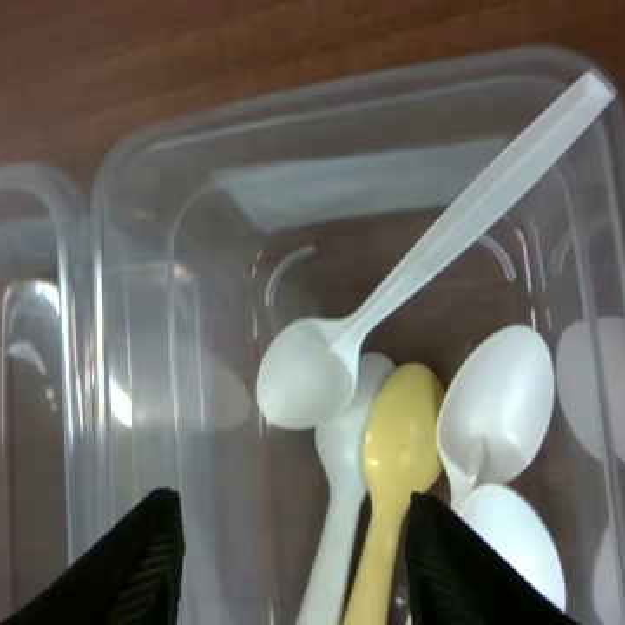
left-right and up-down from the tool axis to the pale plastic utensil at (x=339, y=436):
Right by 0.017m, down by 0.065m
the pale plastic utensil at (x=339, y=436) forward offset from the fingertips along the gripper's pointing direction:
0.108m
